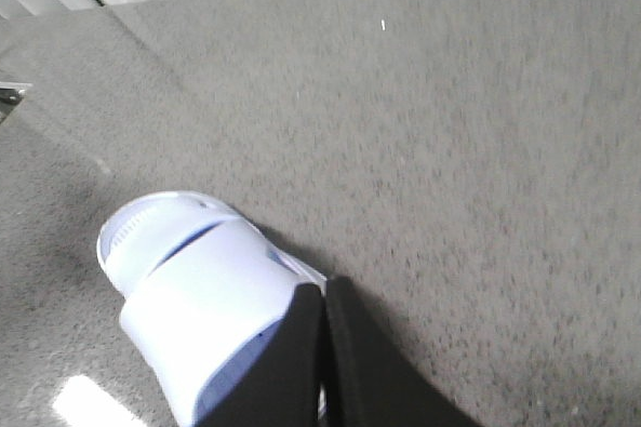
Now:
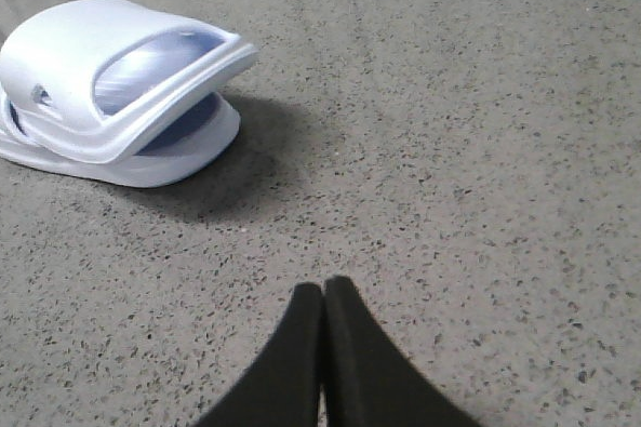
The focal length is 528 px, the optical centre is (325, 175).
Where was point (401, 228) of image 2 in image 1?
out of view
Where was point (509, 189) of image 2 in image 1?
out of view
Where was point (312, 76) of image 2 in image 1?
[423, 265]
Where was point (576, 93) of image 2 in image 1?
out of view
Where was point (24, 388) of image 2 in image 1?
out of view
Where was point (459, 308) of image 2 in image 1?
out of view
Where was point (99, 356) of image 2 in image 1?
out of view
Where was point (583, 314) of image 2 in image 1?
out of view
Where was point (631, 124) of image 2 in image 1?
out of view
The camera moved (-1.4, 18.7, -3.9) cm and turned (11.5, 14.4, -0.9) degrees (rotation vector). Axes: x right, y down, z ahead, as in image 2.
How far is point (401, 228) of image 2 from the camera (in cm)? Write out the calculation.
Same point in image 1: out of view, so can't triangulate
Depth ≈ 23.4 cm
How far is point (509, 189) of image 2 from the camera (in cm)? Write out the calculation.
Same point in image 1: out of view, so can't triangulate
Depth ≈ 23.3 cm
